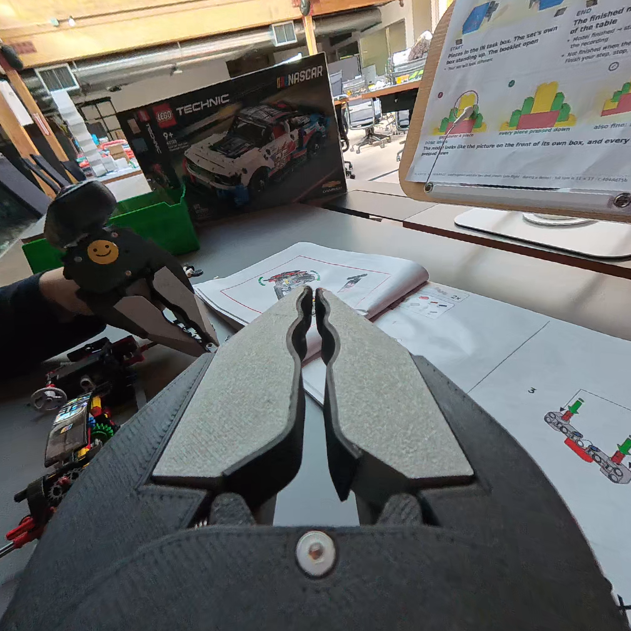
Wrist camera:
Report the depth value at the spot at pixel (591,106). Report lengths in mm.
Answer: about 290 millimeters
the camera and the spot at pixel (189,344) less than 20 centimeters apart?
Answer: nope
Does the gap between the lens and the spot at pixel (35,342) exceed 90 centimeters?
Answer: nope
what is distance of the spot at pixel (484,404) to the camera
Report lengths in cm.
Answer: about 22.4 centimeters
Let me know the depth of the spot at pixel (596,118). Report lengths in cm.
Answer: about 28.7 centimeters
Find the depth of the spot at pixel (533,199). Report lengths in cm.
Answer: about 31.9 centimeters
